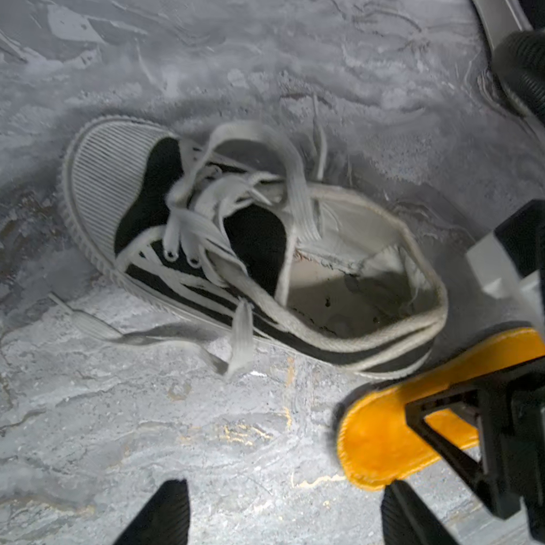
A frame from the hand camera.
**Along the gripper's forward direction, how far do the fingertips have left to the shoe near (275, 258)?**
10.1 centimeters.

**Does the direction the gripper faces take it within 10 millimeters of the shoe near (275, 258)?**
No.

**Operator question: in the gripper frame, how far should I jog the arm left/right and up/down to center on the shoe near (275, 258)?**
Left: 0.5 centimeters; up: 2.7 centimeters.

